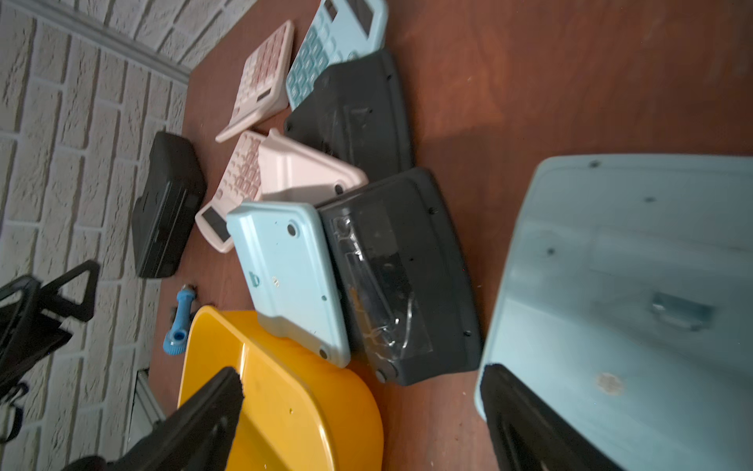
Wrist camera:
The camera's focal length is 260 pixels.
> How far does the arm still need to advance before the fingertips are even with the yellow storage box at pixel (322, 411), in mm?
38 mm
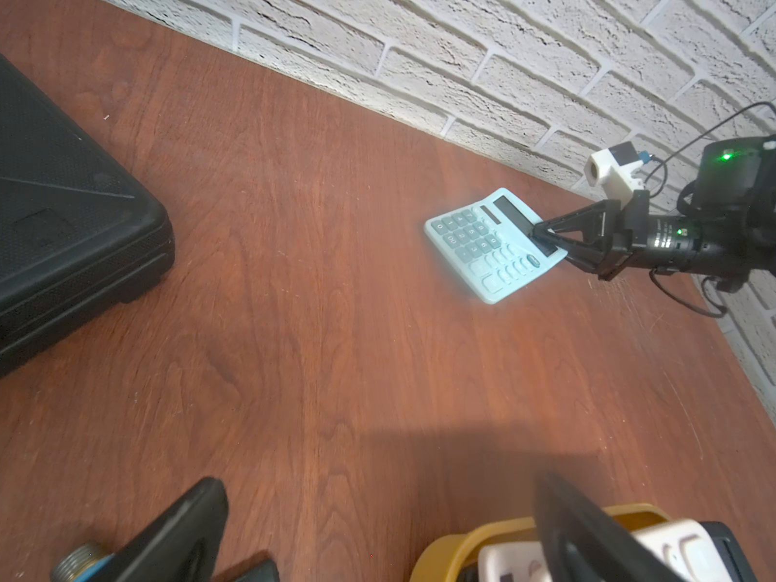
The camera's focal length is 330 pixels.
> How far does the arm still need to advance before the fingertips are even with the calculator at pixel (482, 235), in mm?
330 mm
